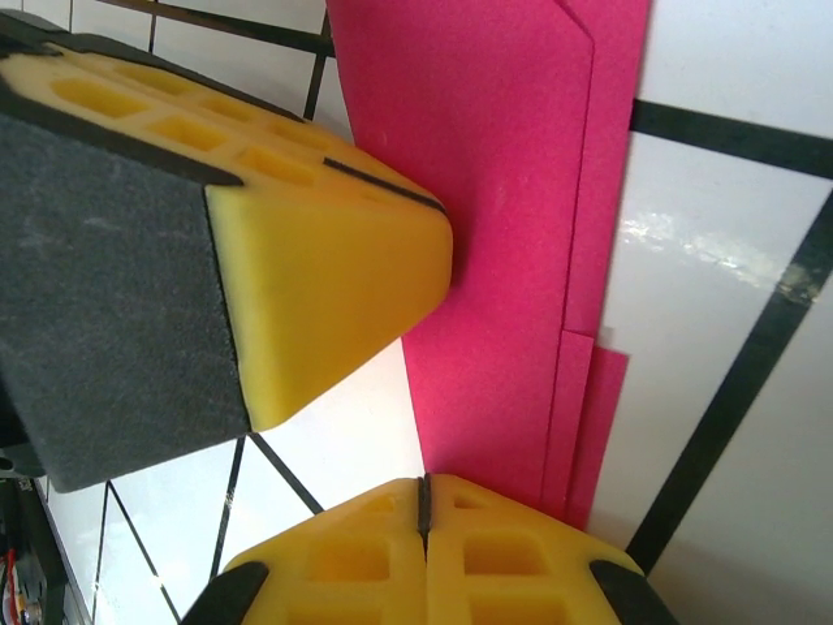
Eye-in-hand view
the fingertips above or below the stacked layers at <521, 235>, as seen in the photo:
Below
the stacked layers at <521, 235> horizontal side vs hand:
Right
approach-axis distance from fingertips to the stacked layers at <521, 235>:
9 millimetres
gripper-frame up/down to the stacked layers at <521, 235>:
Up: 48 millimetres
